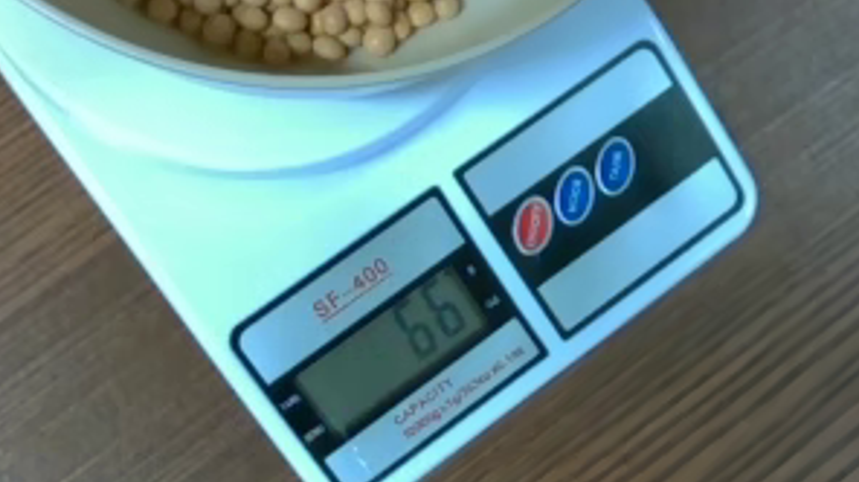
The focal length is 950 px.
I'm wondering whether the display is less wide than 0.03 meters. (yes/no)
Yes.
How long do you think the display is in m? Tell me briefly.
around 0.051 meters
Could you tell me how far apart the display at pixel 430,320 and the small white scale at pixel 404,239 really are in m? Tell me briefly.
Best guess: 0.023 meters.
